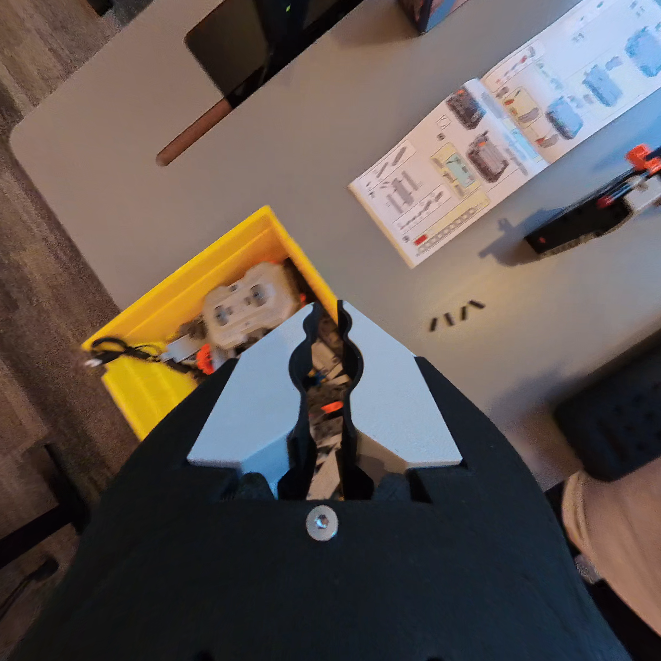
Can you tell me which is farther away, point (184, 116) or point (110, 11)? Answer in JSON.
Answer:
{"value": "point (110, 11)"}
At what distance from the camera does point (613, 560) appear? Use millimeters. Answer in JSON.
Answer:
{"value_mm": 363}
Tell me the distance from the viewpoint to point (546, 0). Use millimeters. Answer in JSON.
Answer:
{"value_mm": 306}
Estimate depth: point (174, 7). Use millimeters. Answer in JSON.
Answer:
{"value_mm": 349}
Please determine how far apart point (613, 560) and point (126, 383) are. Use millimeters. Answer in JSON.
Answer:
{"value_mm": 625}
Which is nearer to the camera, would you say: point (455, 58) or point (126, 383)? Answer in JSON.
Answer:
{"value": "point (126, 383)"}
